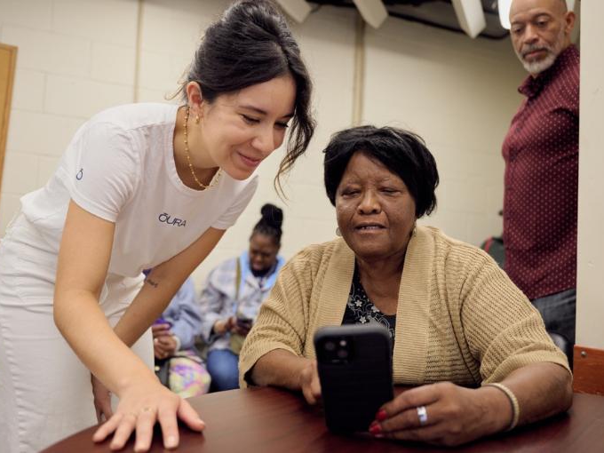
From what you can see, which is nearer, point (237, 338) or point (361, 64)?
point (237, 338)

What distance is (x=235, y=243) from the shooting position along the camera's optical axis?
3535mm

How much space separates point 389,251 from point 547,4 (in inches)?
47.2

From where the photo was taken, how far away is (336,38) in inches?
150

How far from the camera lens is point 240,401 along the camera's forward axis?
0.99m

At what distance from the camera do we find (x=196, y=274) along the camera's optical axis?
344cm

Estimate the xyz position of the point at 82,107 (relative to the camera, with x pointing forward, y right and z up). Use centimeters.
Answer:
(321, -122, 66)

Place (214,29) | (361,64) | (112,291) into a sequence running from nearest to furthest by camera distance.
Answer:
(214,29) < (112,291) < (361,64)

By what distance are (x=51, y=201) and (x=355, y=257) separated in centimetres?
71

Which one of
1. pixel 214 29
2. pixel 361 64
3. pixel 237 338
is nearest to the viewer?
pixel 214 29

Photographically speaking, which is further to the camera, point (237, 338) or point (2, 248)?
point (237, 338)

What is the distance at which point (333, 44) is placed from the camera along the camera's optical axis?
12.5 ft

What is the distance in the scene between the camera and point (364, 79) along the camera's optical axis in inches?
152

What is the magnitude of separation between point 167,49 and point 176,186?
2391 millimetres

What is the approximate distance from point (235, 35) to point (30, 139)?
233 cm

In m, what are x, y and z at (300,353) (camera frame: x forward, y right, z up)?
(1.28, 0.00, -0.28)

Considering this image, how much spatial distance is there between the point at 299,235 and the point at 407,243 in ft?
7.71

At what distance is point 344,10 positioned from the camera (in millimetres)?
3824

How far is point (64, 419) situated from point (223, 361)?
1.76m

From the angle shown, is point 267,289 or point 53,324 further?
point 267,289

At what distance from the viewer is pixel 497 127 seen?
13.9 ft

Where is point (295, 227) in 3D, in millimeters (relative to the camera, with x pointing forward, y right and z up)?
(3717, -43, -9)

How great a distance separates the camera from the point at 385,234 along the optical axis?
134 centimetres
